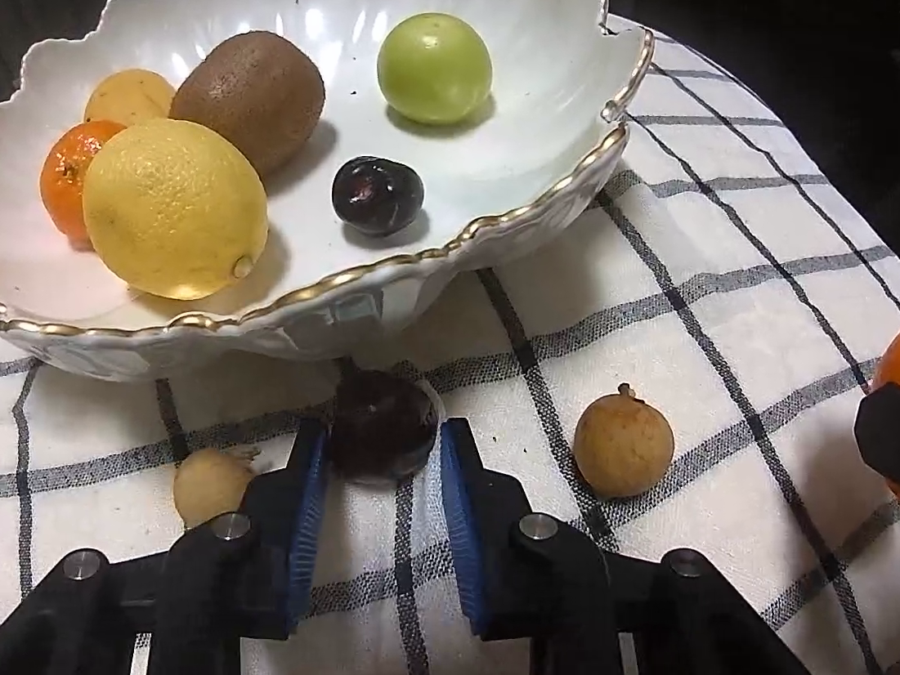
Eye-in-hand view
To swap the kiwi and the mandarin at (71,176), which way should someone at the camera slide the kiwi, left or right?
A. left
B. right
A
Turned a quarter turn counterclockwise, would the dark cherry at (379,196) sit above the lemon in the picture?
A. yes
B. no
A
If I want to set a napkin beside the mandarin at (71,176) on the side away from the dark cherry at (379,196), which side of the mandarin at (71,176) is that in the image, left or right?
A. left
B. right
A
Pulled directly away from the camera, would the small yellow-brown fruit at (128,98) lead the way ahead of the lemon?
A. no
B. yes
B
To pan the camera from the green round fruit at (435,69) toward the kiwi, which way should it turn, right or left?
A. left
B. right
A
If the robot clears objects from right to left in the image, which does it pick first, the green round fruit at (435,69) or the lemon?
A. the green round fruit
B. the lemon
A
